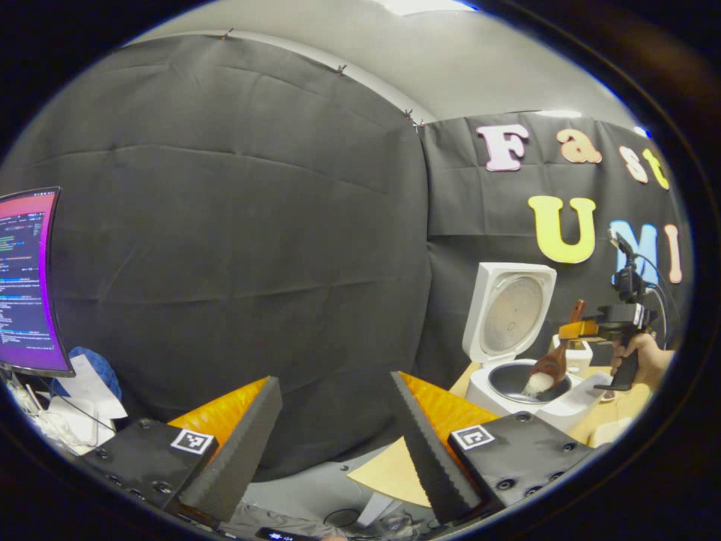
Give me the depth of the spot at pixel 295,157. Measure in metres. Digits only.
0.625
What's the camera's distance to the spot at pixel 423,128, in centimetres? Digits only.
123.6
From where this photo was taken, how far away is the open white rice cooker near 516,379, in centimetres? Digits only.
44.6
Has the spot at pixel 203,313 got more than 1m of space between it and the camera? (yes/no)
no
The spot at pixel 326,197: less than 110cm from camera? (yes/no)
yes
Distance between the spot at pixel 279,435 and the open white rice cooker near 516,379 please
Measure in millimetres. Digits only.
771
